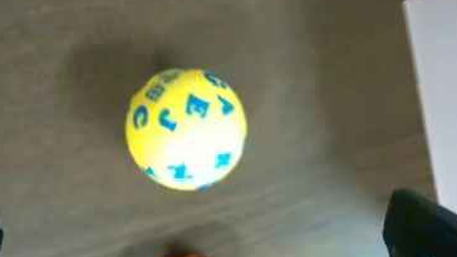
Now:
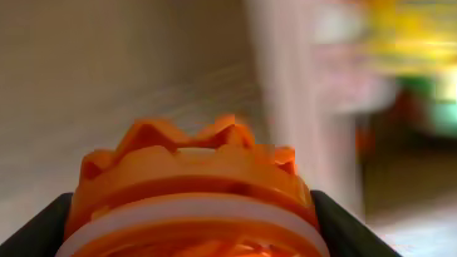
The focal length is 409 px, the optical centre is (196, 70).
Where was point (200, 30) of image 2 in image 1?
[368, 101]
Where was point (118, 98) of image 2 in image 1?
[276, 169]
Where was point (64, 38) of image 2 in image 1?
hidden
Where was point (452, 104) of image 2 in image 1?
out of view
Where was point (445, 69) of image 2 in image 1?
out of view
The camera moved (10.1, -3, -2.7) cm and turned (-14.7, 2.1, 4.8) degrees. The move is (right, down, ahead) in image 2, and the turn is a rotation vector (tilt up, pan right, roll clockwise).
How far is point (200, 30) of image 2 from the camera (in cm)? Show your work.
In image 1: (368, 101)
Lens distortion: small
With the camera's turn undone = (368, 101) rotated by (14.7, -2.1, -4.8) degrees = (351, -18)
Shift in x = 351 − 200 = 151 px
Pixels from centre = 351 − 196 = 155 px
Depth = (focal length × move right − pixels from centre × move ahead) ÷ shift = (409 × 10.1 − 155 × (-2.7)) ÷ 151 = (4130.9 − (-418.5)) ÷ 151 = 4549.4 ÷ 151 = 30.1 cm
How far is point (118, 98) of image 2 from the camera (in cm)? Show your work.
In image 1: (276, 169)
Lens distortion: small
With the camera's turn undone = (276, 169) rotated by (14.7, -2.1, -4.8) degrees = (262, 56)
Shift in x = 262 − 118 = 144 px
Pixels from centre = 262 − 196 = 66 px
Depth = (focal length × move right − pixels from centre × move ahead) ÷ shift = (409 × 10.1 − 66 × (-2.7)) ÷ 144 = (4130.9 − (-178.2)) ÷ 144 = 4309.1 ÷ 144 = 29.9 cm
